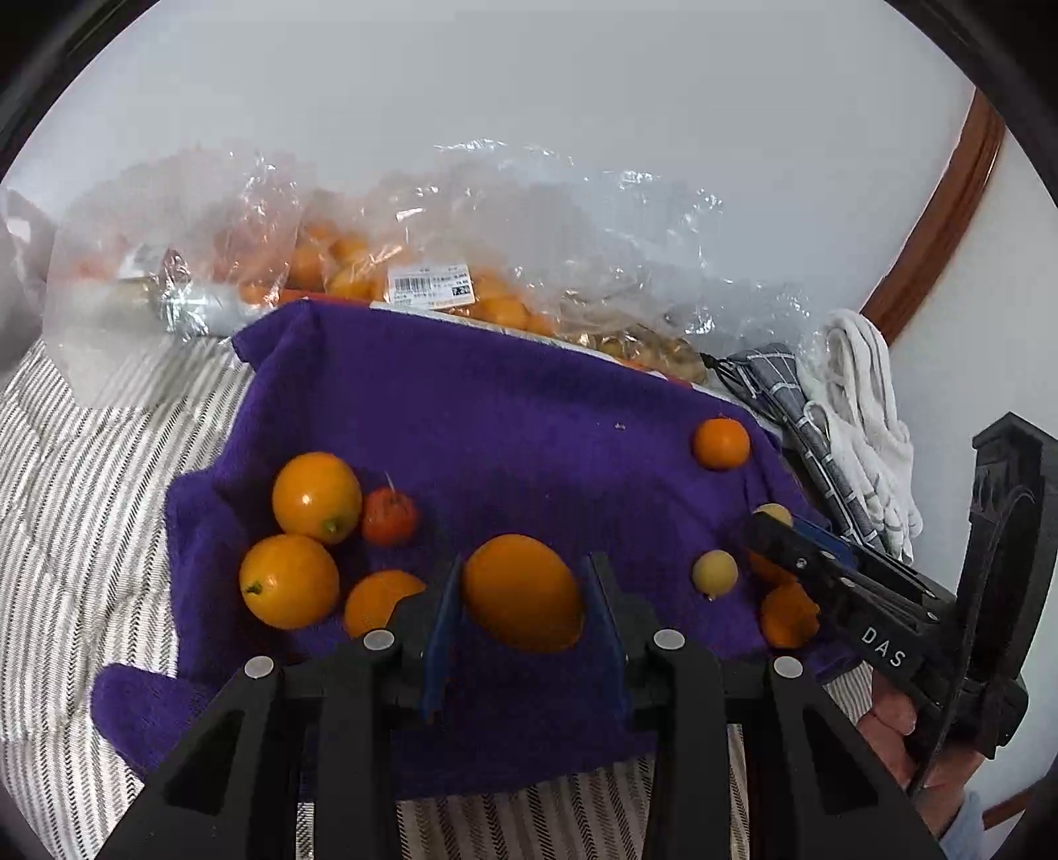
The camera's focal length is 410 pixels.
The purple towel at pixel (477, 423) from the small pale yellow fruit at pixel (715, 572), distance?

14.4 cm

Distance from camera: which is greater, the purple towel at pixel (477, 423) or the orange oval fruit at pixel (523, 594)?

the purple towel

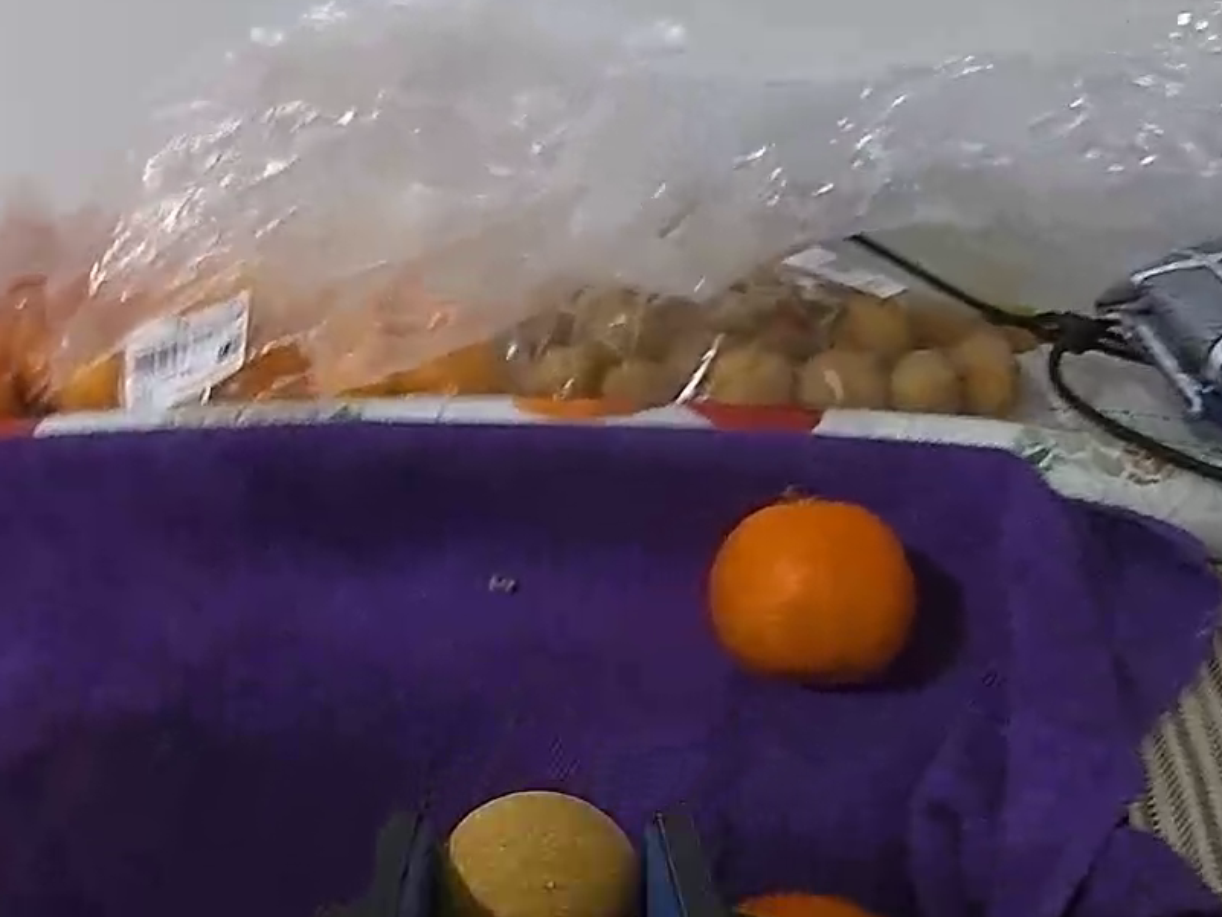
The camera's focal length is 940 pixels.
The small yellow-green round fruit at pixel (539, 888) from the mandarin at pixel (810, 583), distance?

9.0 cm

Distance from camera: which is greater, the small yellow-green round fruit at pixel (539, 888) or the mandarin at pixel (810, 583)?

the mandarin

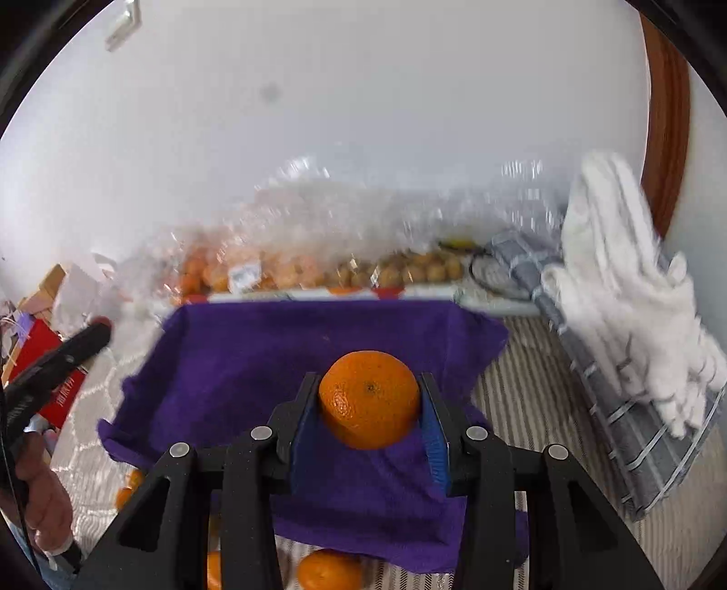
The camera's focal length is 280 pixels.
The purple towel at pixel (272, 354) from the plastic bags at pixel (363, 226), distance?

17.1 cm

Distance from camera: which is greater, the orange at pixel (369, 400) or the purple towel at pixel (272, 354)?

the purple towel

